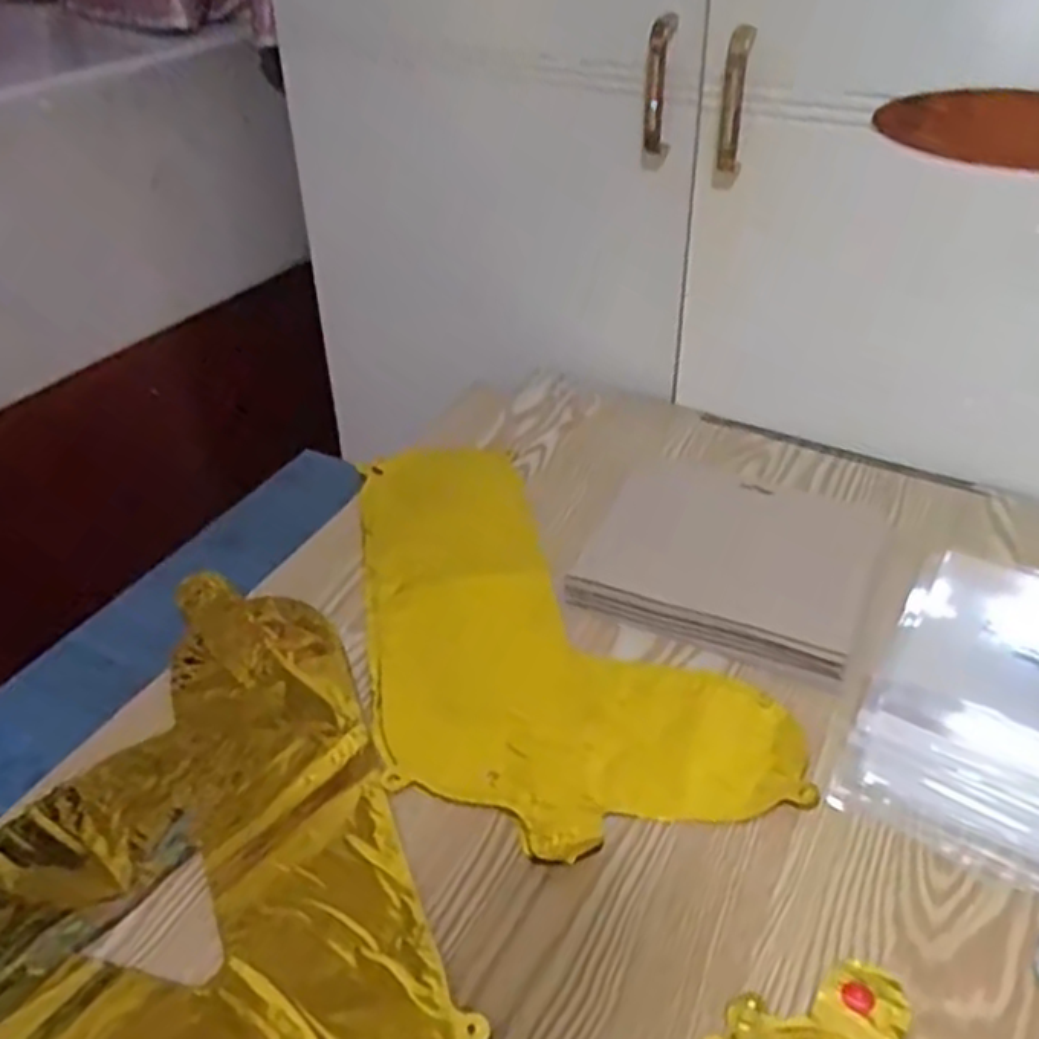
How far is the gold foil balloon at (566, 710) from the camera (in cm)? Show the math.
Endpoints: (366, 471), (755, 818)
Real size ≈ 36.0 cm
Size in pixels = √((755 - 366)² + (818 - 471)²) = 521 px
Focal length ≈ 950 px
Depth = focal length × real size / size in pixels = 950 × 36.0 / 521 = 65.6 cm
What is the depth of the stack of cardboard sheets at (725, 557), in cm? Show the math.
Endpoints: (598, 524), (868, 600)
Real size ≈ 20.1 cm
Size in pixels = √((868 - 598)² + (600 - 524)²) = 280 px
Depth = focal length × real size / size in pixels = 950 × 20.1 / 280 = 68.2 cm
